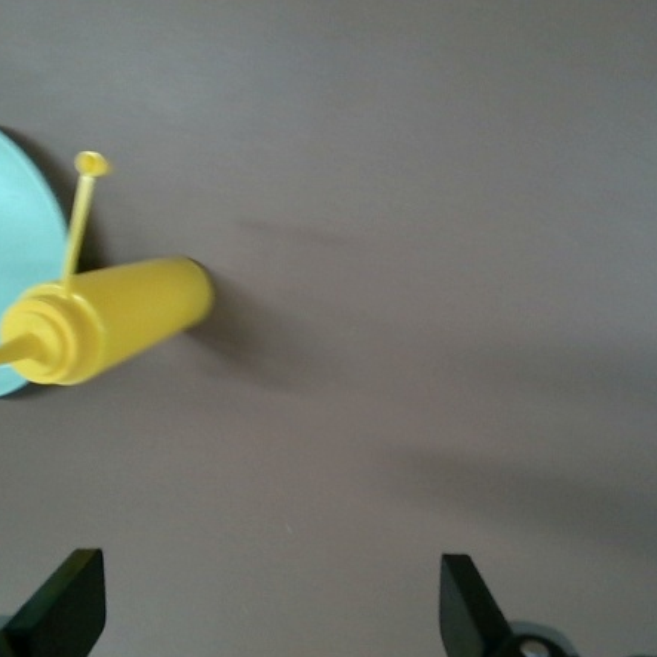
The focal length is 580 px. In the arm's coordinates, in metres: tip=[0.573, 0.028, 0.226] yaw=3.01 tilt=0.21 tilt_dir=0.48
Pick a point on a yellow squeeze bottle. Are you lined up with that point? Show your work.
Yellow squeeze bottle: at (76, 325)
Where the gripper would land: (355, 367)
Offset right in the picture ≈ -0.106 m
Offset up in the picture ≈ 0.054 m
Picture right, in the arm's axes = (cos(yaw), sin(yaw)) = (cos(3.01), sin(3.01)) = (-0.991, 0.131)
Picture up, in the arm's axes = (-sin(yaw), cos(yaw)) = (-0.131, -0.991)
Move = offset right * picture right + offset up * picture up = -0.106 * (-0.991, 0.131) + 0.054 * (-0.131, -0.991) = (0.098, -0.067) m
Target = tip + move = (0.573, 0.028) + (0.098, -0.067) = (0.671, -0.039) m
Distance to move = sqrt(0.098^2 + (-0.067)^2) = 0.119 m
Lined up (within 0.02 m)? 0.119 >= 0.02, so no
